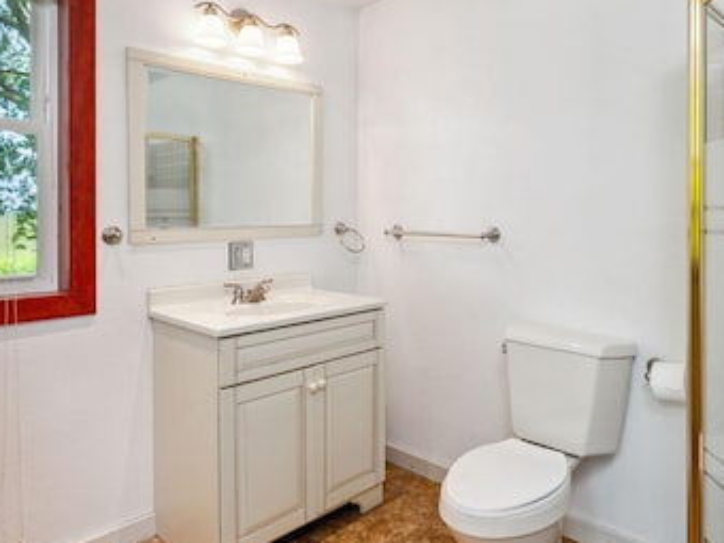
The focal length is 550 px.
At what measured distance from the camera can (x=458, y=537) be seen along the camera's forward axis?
1.58m

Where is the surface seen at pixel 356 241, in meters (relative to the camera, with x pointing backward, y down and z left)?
(-2.85, -0.16, 0.00)

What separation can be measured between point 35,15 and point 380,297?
176 cm

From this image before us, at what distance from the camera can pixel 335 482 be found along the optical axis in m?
2.20

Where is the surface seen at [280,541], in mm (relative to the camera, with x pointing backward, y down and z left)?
(-2201, 993, 278)

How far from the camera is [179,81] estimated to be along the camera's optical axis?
2265 mm

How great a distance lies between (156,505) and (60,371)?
635 millimetres

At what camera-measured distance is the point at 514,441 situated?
191 cm

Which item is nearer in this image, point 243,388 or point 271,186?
point 243,388

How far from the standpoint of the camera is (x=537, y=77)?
200 cm

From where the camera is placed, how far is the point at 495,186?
2200 millimetres

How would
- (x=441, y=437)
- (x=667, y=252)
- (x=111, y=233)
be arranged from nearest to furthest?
(x=667, y=252), (x=111, y=233), (x=441, y=437)

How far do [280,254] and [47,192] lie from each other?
904mm

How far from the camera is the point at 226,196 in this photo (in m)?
2.44

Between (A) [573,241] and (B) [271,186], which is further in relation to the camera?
(B) [271,186]

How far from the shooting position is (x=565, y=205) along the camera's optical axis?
77.1 inches

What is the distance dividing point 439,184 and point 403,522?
141cm

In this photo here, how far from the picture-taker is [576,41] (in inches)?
73.2

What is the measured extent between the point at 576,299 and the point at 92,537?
6.26ft

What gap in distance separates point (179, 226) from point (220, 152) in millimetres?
362

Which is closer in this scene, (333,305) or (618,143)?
(618,143)

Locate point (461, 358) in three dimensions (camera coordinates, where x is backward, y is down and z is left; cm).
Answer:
(-243, 38, -46)

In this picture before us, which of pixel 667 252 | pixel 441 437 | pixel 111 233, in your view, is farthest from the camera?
pixel 441 437
